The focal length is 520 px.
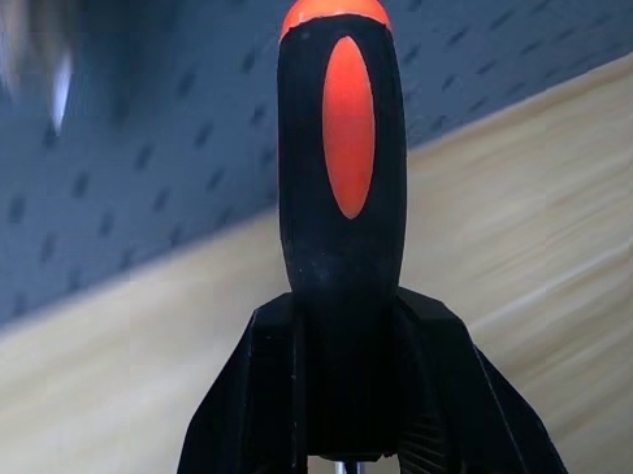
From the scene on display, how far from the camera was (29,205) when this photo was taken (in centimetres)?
18.1

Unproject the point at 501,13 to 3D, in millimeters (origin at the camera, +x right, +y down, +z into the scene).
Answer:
(82, -100, 235)

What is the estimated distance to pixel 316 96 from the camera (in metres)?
0.090

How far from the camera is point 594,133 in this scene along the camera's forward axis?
28.8 centimetres

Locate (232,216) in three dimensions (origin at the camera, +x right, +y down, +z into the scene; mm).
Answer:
(-41, -10, 241)

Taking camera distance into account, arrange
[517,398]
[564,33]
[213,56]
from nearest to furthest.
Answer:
[517,398] < [213,56] < [564,33]

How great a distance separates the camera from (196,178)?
0.213m

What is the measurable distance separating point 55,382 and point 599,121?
1.017 feet

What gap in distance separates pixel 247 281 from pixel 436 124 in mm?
127

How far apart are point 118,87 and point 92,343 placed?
11.6 cm

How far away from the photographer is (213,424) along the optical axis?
6.6 cm

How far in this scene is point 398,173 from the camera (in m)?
0.091

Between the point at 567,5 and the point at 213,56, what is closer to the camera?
the point at 213,56

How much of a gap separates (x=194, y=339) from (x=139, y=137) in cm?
9.0

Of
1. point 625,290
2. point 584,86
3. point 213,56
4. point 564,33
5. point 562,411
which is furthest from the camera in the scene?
point 584,86

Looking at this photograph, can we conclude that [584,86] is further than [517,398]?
Yes

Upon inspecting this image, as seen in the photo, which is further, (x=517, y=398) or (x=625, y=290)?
(x=625, y=290)

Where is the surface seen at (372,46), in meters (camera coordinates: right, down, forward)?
(0.009, -0.033, 0.091)

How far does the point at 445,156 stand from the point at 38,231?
0.202 meters

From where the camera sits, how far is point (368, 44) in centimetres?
9.0

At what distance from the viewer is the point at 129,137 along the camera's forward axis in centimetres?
18.2

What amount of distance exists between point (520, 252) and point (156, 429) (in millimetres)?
181

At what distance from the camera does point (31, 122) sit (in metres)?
0.159
